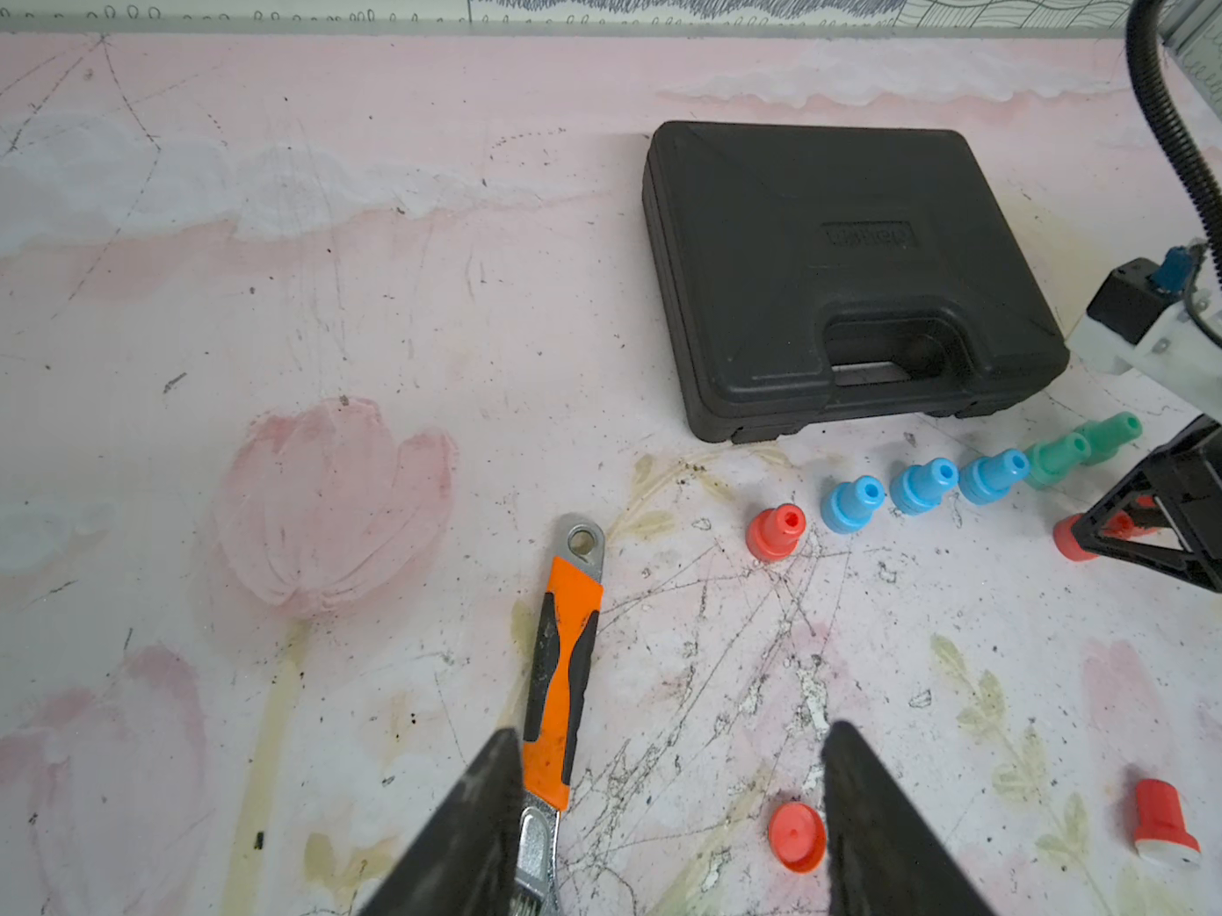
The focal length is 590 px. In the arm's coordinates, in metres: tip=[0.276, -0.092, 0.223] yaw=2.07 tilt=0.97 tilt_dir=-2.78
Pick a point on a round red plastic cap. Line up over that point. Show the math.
Round red plastic cap: at (794, 828)
Going straight down, the gripper lands at: (592, 761)
Offset right in the image ≈ 0.097 m
Offset up in the image ≈ -0.028 m
Image right, in the arm's axes = (cos(yaw), sin(yaw)) = (cos(2.07), sin(2.07)) = (-0.479, 0.878)
Image up, in the arm's axes = (-sin(yaw), cos(yaw)) = (-0.878, -0.479)
Move = offset right · image right + offset up · image up = 0.097 · (-0.479, 0.878) + (-0.028) · (-0.878, -0.479) = (-0.022, 0.099) m
New position = tip + move = (0.276, -0.092) + (-0.022, 0.099) = (0.254, 0.007) m
Length of the move = √((-0.022)² + 0.099²) = 0.101 m
Lined up before moving (within 0.02 m)? 0.101 ≥ 0.02, so no
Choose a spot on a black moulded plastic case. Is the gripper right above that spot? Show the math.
Black moulded plastic case: at (853, 298)
Going straight down, the gripper lands at: (592, 761)
Offset right in the image ≈ 0.130 m
Offset up in the image ≈ 0.215 m
Image right, in the arm's axes = (cos(yaw), sin(yaw)) = (cos(2.07), sin(2.07)) = (-0.479, 0.878)
Image up, in the arm's axes = (-sin(yaw), cos(yaw)) = (-0.878, -0.479)
Move = offset right · image right + offset up · image up = 0.130 · (-0.479, 0.878) + 0.215 · (-0.878, -0.479) = (-0.251, 0.011) m
New position = tip + move = (0.276, -0.092) + (-0.251, 0.011) = (0.025, -0.081) m
Length of the move = √((-0.251)² + 0.011²) = 0.251 m
Lined up (within 0.02 m)? 0.251 ≥ 0.02, so no
